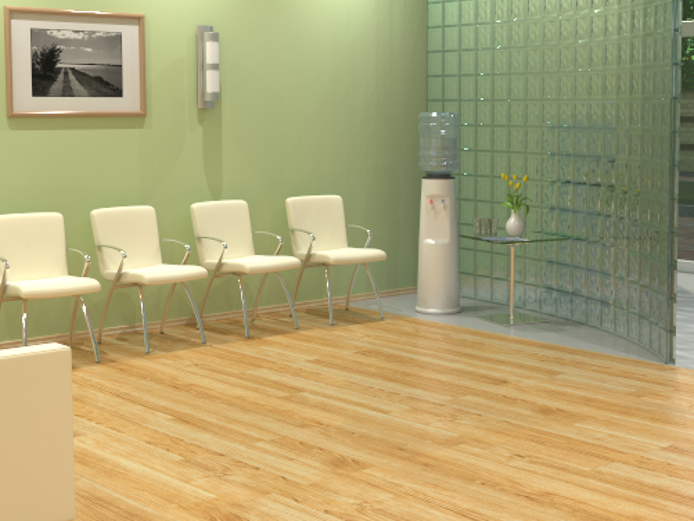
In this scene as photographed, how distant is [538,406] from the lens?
6363 mm

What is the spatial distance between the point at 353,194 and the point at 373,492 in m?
4.98

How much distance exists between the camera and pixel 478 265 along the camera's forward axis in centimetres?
981

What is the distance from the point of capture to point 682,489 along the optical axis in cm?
497

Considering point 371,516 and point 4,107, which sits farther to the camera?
point 4,107

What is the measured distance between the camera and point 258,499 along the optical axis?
4.93 metres

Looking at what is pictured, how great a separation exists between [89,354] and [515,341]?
275cm

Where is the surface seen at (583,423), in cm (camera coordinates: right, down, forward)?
(117, 80, 602)

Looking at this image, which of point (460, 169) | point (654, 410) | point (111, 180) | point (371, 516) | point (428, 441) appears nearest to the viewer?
point (371, 516)

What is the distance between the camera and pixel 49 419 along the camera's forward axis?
165 inches

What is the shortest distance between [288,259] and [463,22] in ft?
8.56

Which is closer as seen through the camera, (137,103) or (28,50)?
(28,50)

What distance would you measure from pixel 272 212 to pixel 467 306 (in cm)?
168

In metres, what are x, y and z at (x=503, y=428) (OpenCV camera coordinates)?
(0.76, 0.81, 5.94)

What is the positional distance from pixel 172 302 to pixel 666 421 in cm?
396

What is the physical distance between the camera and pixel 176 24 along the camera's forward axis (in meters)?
8.57

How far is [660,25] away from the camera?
7.39m

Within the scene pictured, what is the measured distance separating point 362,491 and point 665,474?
1.30 meters

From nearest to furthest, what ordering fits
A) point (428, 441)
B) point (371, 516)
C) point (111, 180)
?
1. point (371, 516)
2. point (428, 441)
3. point (111, 180)

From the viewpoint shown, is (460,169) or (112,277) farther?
(460,169)

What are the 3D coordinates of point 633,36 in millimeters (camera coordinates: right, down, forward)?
(1859, -1450, 7841)

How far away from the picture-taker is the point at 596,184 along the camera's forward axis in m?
8.45

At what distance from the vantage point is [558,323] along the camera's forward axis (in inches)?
345
